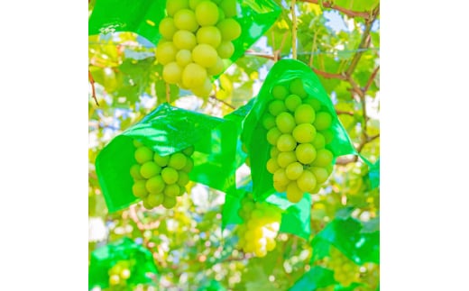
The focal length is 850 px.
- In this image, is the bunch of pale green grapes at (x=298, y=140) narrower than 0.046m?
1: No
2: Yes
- 1
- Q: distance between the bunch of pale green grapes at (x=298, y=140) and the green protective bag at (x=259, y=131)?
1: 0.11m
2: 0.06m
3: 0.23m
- 1
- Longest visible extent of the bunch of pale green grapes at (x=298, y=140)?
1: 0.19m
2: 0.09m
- 1
